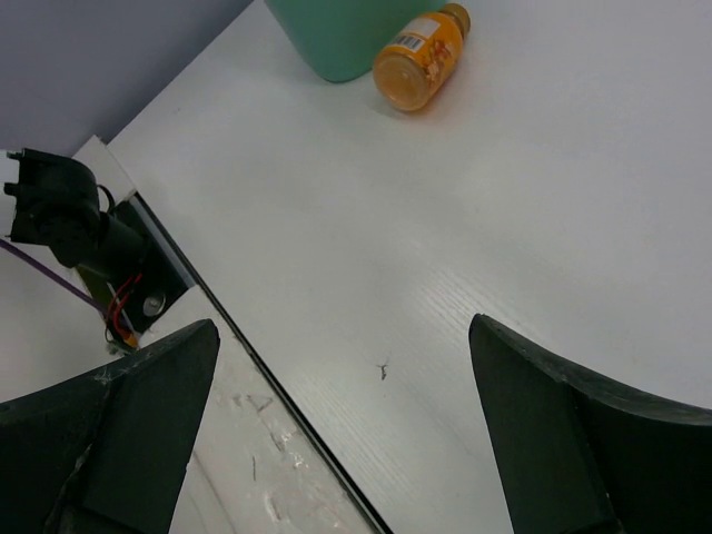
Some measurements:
Determine whether pixel (516, 230) is positioned at a distance of less than 9 inches from the camera.
(A) No
(B) Yes
A
Estimate depth: pixel (174, 323).
(A) 17.7 inches
(B) 24.8 inches
(C) 12.6 inches
A
Can you tell how far pixel (238, 500) is from the camera?
(A) 13.6 inches
(B) 55.5 inches
(C) 27.4 inches
A
How far off is pixel (397, 278) from whoever took this picture?
(A) 14.8 inches
(B) 32.4 inches
A
Compute the depth of pixel (399, 414) in camera coordinates.
(A) 12.9 inches
(B) 21.9 inches
(C) 37.3 inches
A
